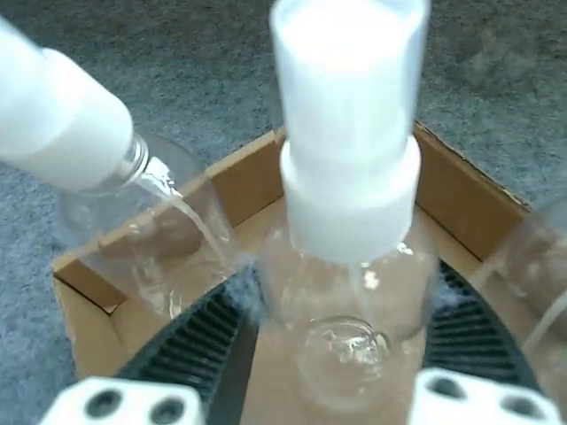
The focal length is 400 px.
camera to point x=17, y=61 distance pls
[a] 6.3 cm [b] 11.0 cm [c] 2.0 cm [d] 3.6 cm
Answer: [a]
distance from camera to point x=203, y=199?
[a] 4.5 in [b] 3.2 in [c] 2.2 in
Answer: [a]
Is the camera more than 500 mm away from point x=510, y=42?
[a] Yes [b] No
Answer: [b]
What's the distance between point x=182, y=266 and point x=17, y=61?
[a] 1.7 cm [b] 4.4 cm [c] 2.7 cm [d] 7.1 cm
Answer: [d]
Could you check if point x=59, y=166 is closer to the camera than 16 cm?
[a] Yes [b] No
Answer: [a]
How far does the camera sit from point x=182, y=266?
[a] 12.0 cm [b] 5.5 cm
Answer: [a]
